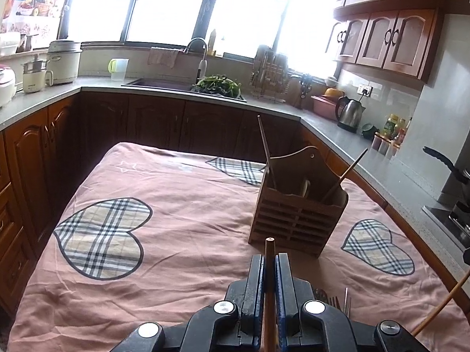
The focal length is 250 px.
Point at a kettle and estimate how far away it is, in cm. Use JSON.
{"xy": [350, 116], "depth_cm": 156.2}
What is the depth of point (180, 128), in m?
1.373
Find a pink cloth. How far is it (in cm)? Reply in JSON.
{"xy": [72, 318], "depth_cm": 20.5}
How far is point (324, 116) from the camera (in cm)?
181.6
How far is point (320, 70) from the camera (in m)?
2.030
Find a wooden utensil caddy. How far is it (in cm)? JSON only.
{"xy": [301, 223], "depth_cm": 42.1}
